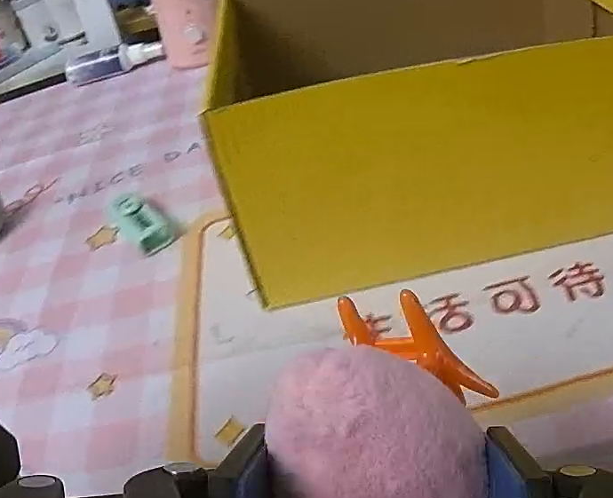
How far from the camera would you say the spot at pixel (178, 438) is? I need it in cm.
About 29.7 cm from the camera.
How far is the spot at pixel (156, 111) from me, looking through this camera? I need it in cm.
I'd say 60.3 cm.
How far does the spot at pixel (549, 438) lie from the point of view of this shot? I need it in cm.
I'd say 25.4 cm.
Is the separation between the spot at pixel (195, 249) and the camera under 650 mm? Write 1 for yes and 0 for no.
1
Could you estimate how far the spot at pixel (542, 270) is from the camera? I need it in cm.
Roughly 33.1 cm.
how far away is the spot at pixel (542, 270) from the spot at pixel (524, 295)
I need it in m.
Close to 0.021 m.
